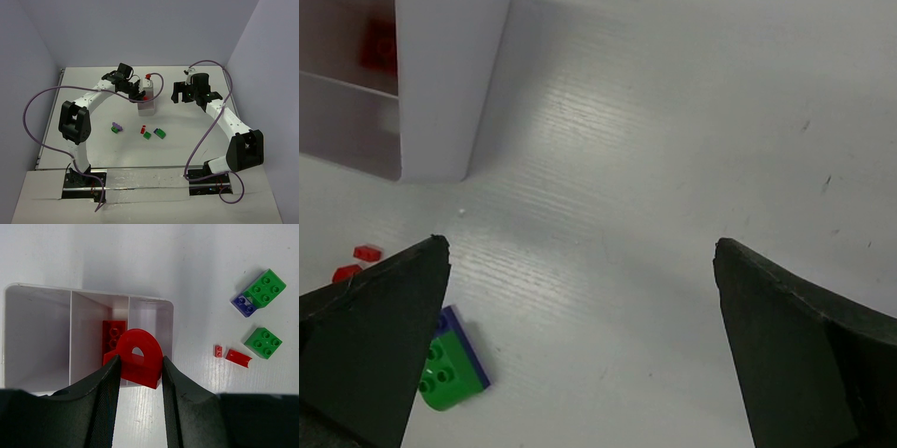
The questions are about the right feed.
the tray located at x=446, y=50 fingertip range: 6.6 inches
